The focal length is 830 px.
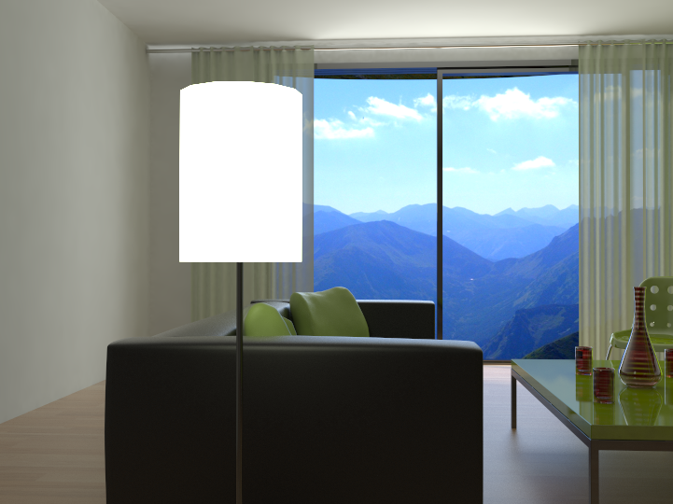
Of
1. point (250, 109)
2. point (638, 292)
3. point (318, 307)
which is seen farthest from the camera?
point (318, 307)

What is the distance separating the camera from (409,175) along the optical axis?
13.0 m

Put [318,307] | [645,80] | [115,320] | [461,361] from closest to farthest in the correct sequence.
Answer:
1. [461,361]
2. [318,307]
3. [115,320]
4. [645,80]

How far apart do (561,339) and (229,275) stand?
288 inches

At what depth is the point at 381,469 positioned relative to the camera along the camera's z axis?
216cm

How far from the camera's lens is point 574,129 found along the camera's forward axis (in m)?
12.6

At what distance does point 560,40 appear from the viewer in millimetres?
6738

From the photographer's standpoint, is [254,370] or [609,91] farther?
[609,91]

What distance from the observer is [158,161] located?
6945 millimetres

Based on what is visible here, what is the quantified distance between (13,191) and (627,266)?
180 inches

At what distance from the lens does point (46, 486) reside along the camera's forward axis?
3095mm

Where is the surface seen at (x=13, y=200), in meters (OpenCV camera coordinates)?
(-1.73, -0.28, 4.42)

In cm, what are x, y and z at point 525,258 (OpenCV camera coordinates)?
(291, 9, 1276)

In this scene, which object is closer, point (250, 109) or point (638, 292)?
point (250, 109)

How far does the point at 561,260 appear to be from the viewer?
41.3 feet

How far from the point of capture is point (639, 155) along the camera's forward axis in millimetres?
6557

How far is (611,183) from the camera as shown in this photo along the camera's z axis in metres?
6.56

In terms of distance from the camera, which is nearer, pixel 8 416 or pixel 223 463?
pixel 223 463

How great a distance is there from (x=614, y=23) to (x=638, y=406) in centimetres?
421

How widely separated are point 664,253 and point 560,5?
7.02 feet

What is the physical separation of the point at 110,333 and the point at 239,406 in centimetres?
427

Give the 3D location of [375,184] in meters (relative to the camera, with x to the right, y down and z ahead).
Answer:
(0.61, -1.06, 12.98)

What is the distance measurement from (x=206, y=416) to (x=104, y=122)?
4085mm
